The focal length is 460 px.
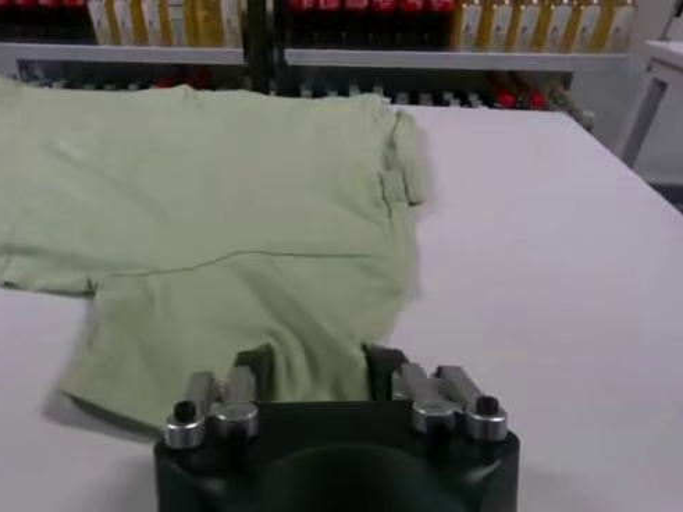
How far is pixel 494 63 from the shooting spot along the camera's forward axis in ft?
4.037

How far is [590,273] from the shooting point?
310mm

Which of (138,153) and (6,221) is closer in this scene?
(6,221)

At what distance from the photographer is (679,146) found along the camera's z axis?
6.963ft

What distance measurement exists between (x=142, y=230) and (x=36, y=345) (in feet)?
0.386

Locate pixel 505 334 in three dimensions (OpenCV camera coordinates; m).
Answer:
(0.090, 0.043, 0.258)

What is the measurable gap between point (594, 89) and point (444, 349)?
4.835 ft

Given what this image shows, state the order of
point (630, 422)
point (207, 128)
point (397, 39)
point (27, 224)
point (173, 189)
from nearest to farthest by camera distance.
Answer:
point (630, 422) → point (27, 224) → point (173, 189) → point (207, 128) → point (397, 39)

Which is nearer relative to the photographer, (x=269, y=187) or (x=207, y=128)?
(x=269, y=187)

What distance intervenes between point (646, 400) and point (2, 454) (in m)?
0.291

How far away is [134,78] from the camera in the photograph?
1461 mm

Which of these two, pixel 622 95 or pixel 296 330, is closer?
pixel 296 330

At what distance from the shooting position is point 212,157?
427 millimetres

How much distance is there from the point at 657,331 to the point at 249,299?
0.758ft

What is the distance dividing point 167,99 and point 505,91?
1.079m

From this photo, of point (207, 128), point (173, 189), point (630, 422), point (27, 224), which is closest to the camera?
point (630, 422)

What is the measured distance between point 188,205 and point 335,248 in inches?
5.11

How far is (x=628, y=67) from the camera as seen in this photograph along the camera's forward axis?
1241 mm

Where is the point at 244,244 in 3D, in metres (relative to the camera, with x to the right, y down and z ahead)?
(-0.069, -0.008, 0.316)

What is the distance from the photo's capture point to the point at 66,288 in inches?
10.47

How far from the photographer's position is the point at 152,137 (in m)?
0.460

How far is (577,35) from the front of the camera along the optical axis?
3.986 feet

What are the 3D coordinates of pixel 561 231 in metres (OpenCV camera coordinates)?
(0.163, -0.018, 0.351)
